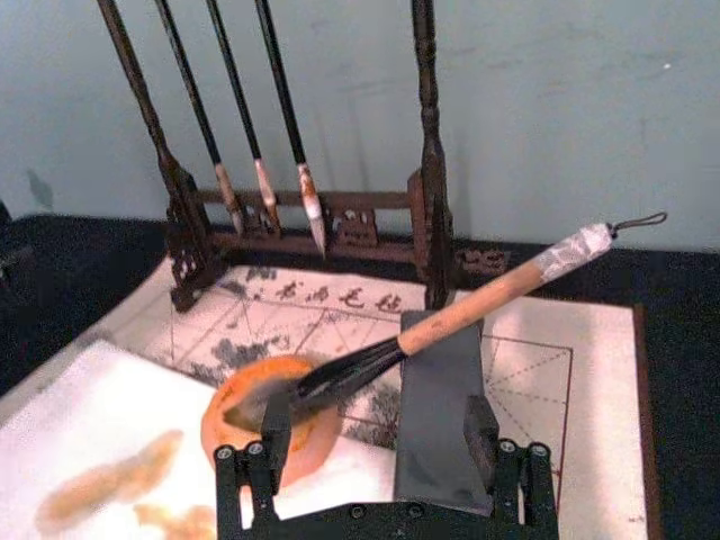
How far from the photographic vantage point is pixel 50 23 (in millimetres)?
539

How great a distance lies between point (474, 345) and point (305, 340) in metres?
0.167

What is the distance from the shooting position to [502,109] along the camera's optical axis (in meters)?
0.387

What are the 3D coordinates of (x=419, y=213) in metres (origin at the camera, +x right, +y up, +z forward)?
(0.045, 0.042, 0.325)

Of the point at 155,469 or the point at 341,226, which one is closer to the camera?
the point at 155,469

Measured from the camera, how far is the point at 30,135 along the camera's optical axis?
2.258 feet

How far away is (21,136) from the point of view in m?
0.700

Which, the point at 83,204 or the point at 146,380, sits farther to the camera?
the point at 83,204

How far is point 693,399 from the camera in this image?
26.8 centimetres

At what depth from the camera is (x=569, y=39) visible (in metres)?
0.338

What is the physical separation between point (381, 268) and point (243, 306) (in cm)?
14.1

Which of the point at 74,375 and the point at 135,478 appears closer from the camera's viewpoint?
the point at 135,478

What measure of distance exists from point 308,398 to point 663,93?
34.3 cm

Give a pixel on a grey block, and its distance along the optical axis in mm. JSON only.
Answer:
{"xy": [440, 404], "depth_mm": 225}

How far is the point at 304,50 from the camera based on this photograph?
0.428 metres

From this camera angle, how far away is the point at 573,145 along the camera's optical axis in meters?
0.380

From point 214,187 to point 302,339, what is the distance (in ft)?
0.966

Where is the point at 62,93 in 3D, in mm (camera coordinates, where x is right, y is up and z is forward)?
(-407, 244, 605)
